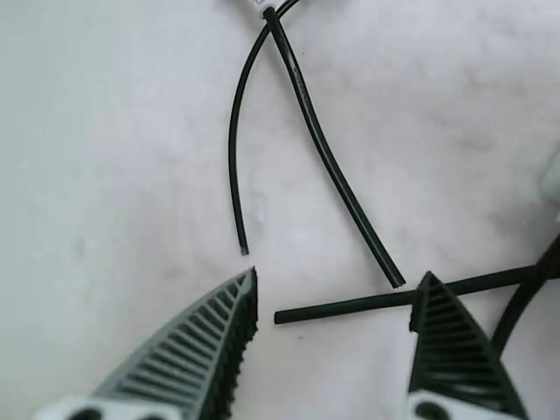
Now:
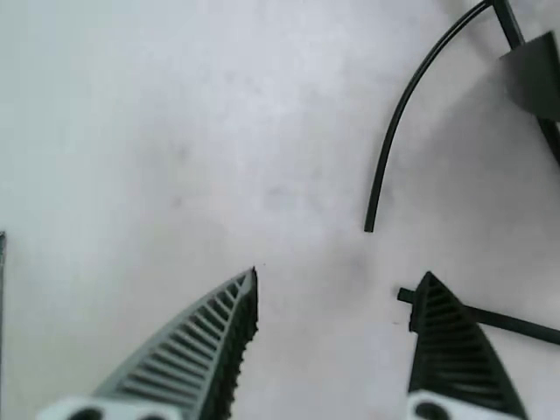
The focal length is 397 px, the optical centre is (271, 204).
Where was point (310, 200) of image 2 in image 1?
[191, 249]
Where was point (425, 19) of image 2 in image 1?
[231, 49]
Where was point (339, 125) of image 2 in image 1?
[192, 171]
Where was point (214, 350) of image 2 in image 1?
on the gripper
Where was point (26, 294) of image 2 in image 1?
out of view
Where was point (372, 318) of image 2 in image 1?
[279, 339]
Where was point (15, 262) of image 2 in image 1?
out of view
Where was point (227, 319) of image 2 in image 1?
on the gripper
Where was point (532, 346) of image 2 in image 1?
hidden
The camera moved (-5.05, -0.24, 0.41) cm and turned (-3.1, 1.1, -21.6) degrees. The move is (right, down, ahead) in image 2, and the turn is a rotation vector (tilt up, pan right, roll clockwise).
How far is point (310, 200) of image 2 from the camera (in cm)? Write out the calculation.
Match in image 1: (191, 249)
Lens distortion: small
Corrected for the turn = (191, 249) rotated by (3.1, -1.1, 21.6) degrees = (176, 194)
Disparity in x = 176 - 310 = -134 px
Pixels from centre = 176 - 271 = -95 px
Depth = (focal length × move right - pixels from centre × move ahead) / disparity = (397 × (-5.05) - (-95) × 0.41) / (-134) = (-2004.85 - (-38.95)) / (-134) = -1965.9 / (-134) = 14.7 cm
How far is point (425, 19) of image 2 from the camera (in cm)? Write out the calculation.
Match in image 1: (231, 49)
Lens distortion: small
Corrected for the turn = (231, 49) rotated by (3.1, -1.1, 21.6) degrees = (288, 19)
Disparity in x = 288 - 425 = -137 px
Pixels from centre = 288 - 271 = 17 px
Depth = (focal length × move right - pixels from centre × move ahead) / disparity = (397 × (-5.05) - 17 × 0.41) / (-137) = (-2004.85 - 6.97) / (-137) = -2011.82 / (-137) = 14.7 cm
